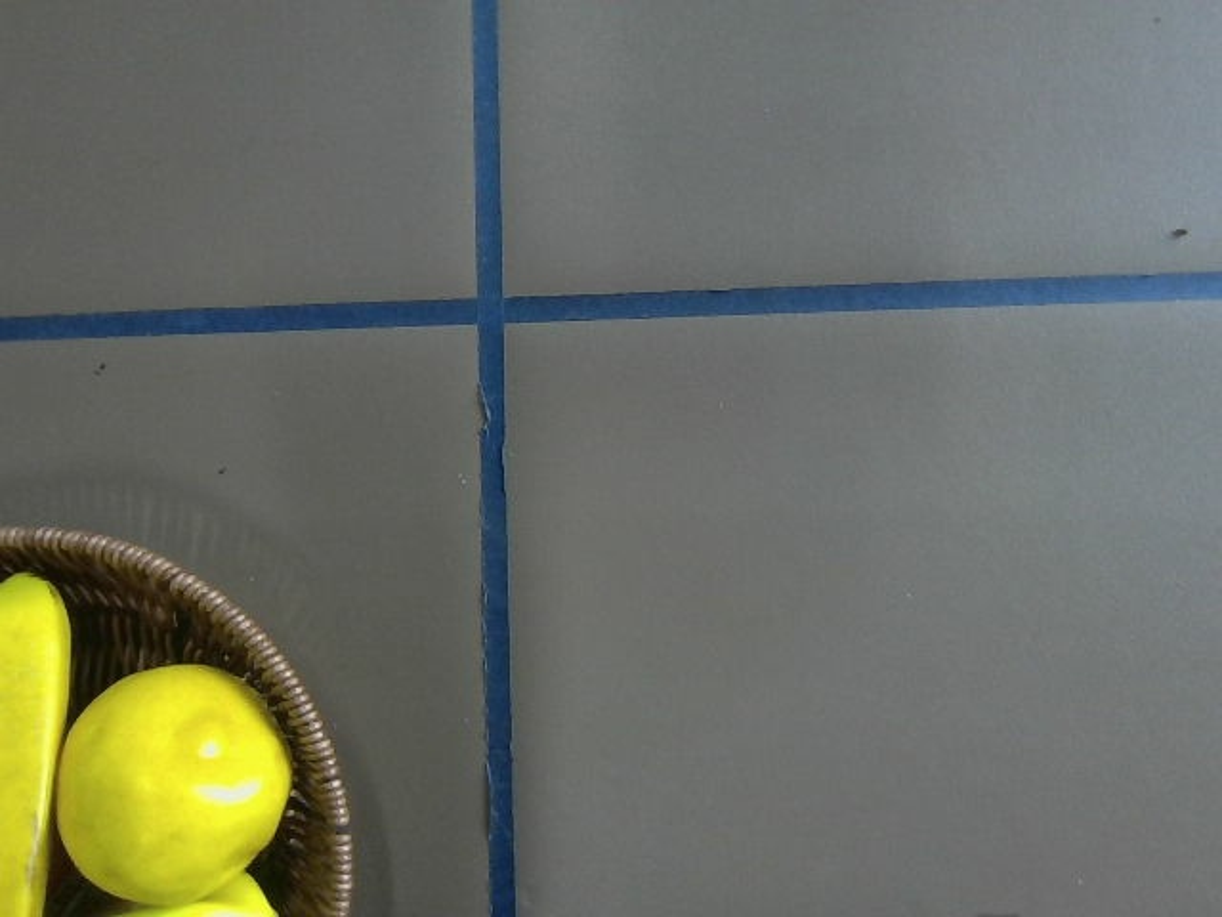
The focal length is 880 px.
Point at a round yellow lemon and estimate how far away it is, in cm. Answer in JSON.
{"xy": [176, 768], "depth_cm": 28.1}
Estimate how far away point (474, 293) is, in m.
0.347
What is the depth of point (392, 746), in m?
0.349
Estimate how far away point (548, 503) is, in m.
0.346
